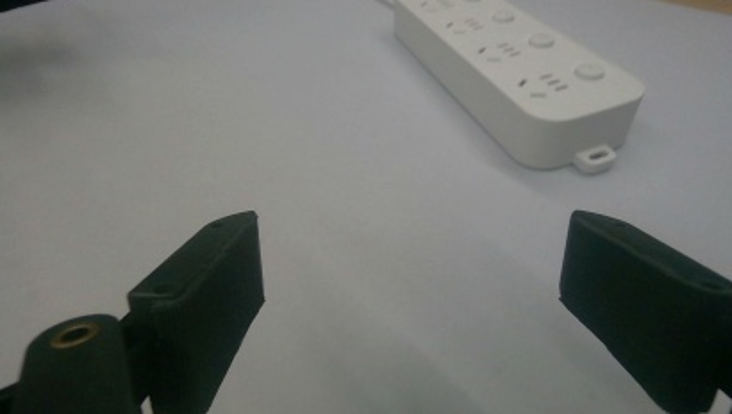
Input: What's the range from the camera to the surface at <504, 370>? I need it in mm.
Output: around 134 mm
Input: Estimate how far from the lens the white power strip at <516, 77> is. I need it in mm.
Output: around 203 mm
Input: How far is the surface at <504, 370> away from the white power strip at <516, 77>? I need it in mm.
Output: around 146 mm
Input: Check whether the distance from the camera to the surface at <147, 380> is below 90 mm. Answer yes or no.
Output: yes
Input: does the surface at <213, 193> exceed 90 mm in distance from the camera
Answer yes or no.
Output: yes
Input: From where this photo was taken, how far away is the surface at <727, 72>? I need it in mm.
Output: around 251 mm
